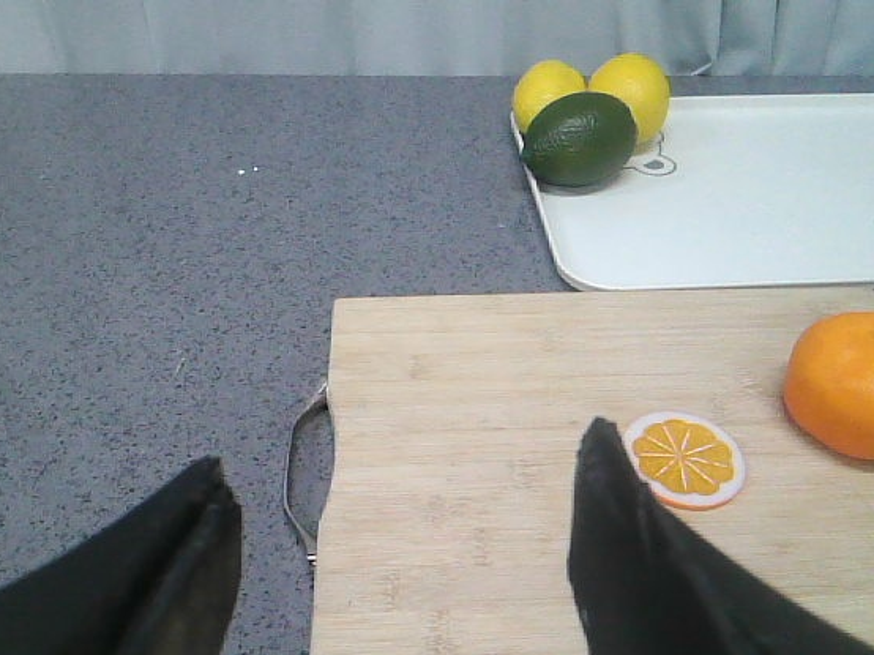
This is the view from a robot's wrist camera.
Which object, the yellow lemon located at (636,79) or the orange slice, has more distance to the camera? the yellow lemon
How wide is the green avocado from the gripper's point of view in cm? 7.9 cm
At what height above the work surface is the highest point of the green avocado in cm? 6.3 cm
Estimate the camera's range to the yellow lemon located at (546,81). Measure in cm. 59.9 cm
